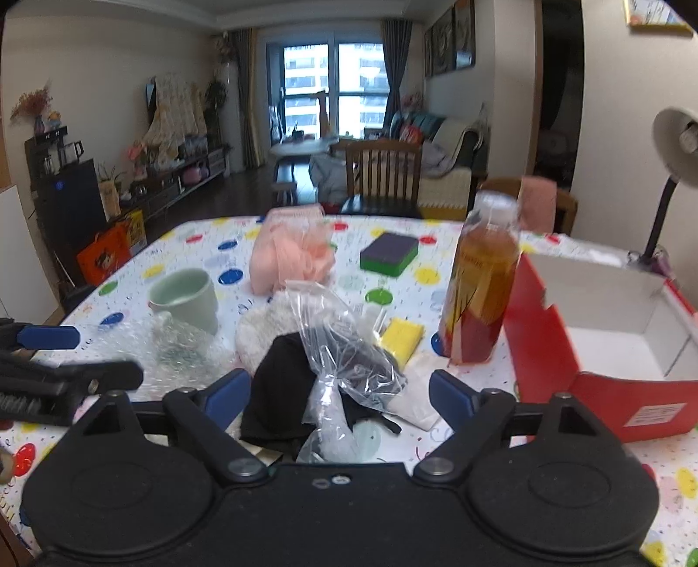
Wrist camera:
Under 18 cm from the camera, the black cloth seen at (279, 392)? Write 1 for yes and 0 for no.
0
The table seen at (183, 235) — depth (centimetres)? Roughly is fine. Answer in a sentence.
From where the picture was taken, the table seen at (183, 235) is about 68 cm away.
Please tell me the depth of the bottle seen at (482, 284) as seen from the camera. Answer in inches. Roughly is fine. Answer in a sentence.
The camera sees the bottle seen at (482, 284) at a depth of 11 in.
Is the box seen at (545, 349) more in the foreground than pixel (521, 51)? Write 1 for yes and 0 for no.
1
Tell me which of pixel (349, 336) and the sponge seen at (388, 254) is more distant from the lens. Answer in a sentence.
Depth comparison of pixel (349, 336) and the sponge seen at (388, 254): the farther is the sponge seen at (388, 254).
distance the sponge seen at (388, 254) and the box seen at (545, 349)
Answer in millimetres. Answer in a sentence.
A string stretched from the sponge seen at (388, 254) to the box seen at (545, 349) would measure 305 mm.
